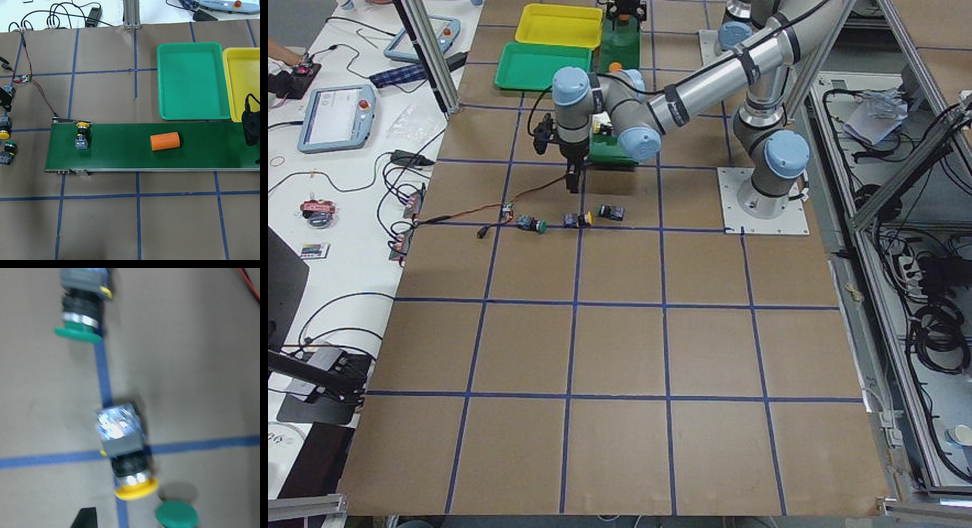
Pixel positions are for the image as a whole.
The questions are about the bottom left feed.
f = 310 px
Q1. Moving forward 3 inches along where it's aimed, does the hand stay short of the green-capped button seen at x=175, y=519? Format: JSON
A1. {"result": true}

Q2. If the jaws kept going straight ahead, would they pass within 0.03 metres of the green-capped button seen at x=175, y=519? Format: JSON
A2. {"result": false}

